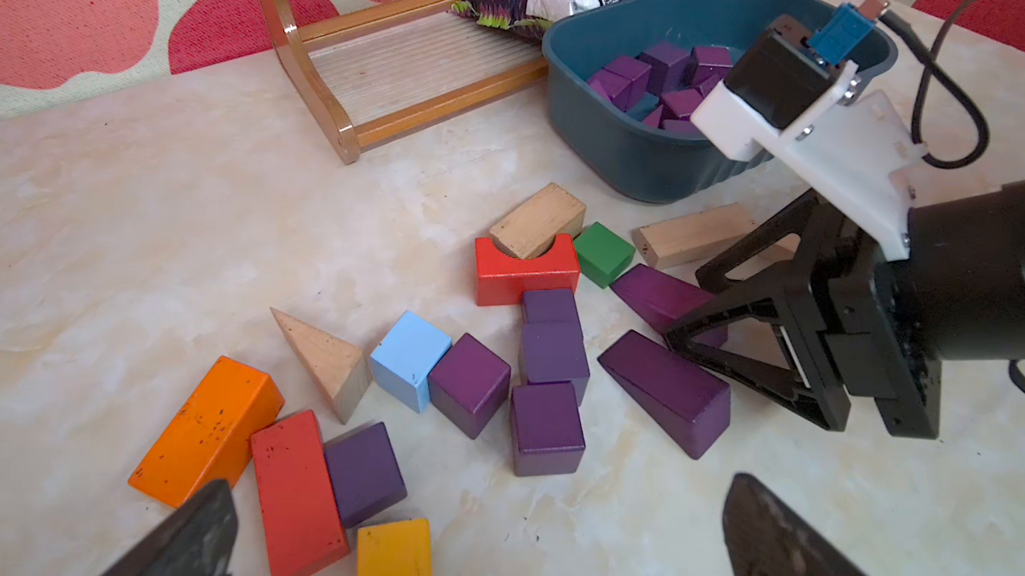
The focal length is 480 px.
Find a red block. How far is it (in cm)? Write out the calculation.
Location: (307, 541)
Edges: (261, 508), (332, 490)
Span in the image = sqrt((332 - 261)^2 + (508 - 490)^2) = 73 px
Physical span ≈ 3.0 cm
Distance = focal length * physical span / span in the image = 480 * 3.0 / 73 = 19.7 cm
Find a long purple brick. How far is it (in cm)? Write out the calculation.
Location: (685, 397)
Edges: (645, 410), (693, 364)
Span in the image = sqrt((693 - 645)^2 + (410 - 364)^2) = 66 px
Physical span ≈ 3.2 cm
Distance = focal length * physical span / span in the image = 480 * 3.2 / 66 = 23.3 cm
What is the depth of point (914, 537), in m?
0.209
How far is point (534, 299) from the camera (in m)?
0.275
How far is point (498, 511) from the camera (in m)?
0.218
